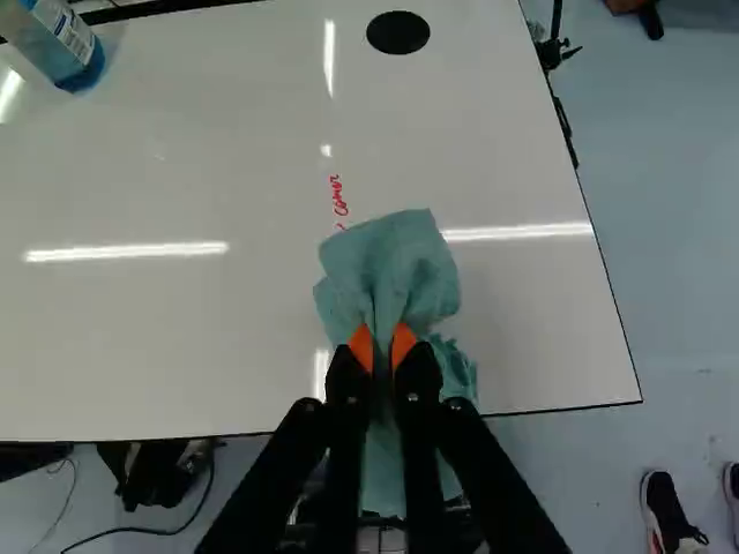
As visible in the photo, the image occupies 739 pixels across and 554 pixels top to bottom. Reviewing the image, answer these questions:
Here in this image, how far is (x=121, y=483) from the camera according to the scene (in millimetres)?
785

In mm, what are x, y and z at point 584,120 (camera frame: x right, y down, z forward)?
(958, -783, 1272)

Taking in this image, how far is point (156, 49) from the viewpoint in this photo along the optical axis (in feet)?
1.21

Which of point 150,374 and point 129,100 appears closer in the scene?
point 150,374

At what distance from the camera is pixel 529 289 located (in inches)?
11.18

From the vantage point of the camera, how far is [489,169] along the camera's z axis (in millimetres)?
323

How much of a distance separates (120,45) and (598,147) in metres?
1.64

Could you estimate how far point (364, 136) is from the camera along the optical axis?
33.7cm

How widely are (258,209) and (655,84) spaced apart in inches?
81.32

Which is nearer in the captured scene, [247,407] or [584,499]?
[247,407]

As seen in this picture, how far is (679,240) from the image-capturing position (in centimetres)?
112.4

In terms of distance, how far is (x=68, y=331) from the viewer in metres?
0.26

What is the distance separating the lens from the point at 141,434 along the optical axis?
24.8 centimetres

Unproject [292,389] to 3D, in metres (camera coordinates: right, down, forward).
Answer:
(-0.082, 0.096, 0.258)

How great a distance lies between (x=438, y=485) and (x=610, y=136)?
1736 mm

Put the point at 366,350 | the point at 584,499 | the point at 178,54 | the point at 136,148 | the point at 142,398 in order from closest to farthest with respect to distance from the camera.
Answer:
the point at 366,350
the point at 142,398
the point at 136,148
the point at 178,54
the point at 584,499

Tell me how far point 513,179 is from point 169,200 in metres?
0.39

